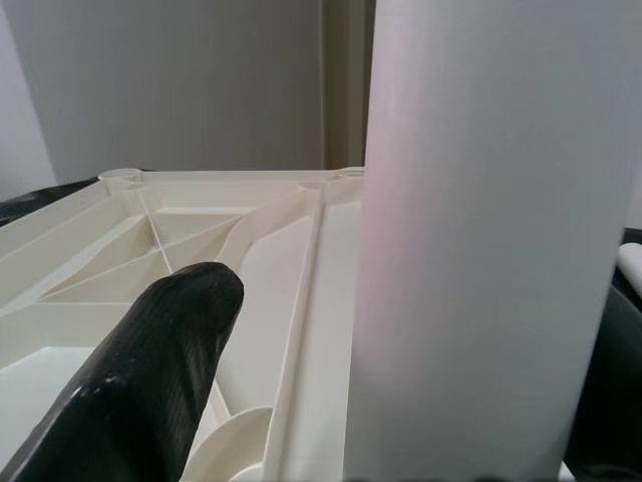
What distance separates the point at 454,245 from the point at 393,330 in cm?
1.6

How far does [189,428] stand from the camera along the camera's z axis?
68 millimetres

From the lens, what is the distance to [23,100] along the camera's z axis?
2.115 ft

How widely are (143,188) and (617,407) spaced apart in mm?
404

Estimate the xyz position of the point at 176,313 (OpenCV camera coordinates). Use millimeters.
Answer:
(-25, 13, 68)

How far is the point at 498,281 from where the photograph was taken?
0.06m

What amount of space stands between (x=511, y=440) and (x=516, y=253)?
3.0 centimetres

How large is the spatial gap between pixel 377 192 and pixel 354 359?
0.03 m

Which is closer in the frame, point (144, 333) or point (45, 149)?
point (144, 333)

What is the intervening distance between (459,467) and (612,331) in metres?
0.03

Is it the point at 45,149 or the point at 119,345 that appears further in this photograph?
the point at 45,149

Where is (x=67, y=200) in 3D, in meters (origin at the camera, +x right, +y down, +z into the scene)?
(-0.228, -0.031, 0.360)

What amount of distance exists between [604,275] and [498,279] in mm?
15

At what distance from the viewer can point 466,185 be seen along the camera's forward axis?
0.177 ft

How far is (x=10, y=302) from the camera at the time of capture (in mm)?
242

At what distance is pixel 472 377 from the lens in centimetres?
6.0

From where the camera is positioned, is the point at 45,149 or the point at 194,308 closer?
the point at 194,308

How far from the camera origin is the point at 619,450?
0.202 feet

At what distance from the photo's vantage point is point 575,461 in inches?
2.62

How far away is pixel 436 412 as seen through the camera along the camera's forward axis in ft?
0.20

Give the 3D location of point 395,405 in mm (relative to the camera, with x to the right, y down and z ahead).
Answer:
(11, 27, 64)
